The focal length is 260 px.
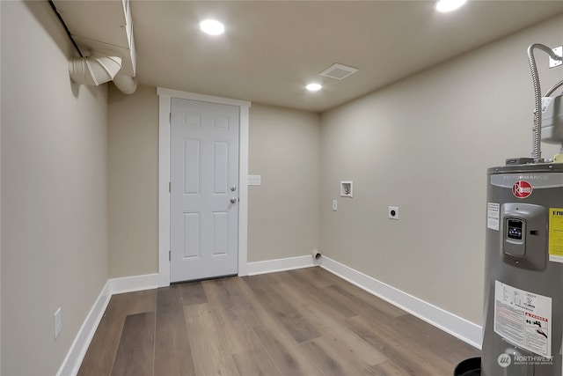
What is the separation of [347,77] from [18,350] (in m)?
2.77

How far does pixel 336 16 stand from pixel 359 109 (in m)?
1.57

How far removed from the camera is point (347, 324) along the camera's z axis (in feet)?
7.06

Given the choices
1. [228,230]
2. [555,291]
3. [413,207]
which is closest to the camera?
[555,291]

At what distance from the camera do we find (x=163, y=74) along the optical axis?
245 cm

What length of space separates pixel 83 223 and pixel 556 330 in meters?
2.64

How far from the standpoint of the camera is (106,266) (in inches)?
101

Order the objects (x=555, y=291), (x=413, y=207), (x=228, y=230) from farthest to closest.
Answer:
(x=228, y=230) → (x=413, y=207) → (x=555, y=291)

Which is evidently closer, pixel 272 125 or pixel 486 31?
pixel 486 31

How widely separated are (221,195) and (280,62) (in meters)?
1.64

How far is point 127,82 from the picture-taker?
7.67 feet

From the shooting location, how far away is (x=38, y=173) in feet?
3.98

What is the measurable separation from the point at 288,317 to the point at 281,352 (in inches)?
18.5

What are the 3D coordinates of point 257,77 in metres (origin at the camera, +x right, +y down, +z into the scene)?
(-0.23, -1.06, 2.51)

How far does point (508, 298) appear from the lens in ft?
3.77

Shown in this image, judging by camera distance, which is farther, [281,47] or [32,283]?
[281,47]

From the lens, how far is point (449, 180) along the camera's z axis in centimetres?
208

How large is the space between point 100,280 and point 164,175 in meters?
1.14

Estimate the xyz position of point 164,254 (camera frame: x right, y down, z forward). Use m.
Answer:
(-1.29, 0.73, 2.87)

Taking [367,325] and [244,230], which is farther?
[244,230]

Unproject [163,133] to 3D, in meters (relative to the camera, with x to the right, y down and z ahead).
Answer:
(-1.29, -0.59, 2.84)

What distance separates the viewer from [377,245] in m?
2.75

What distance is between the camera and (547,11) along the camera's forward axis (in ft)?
4.91
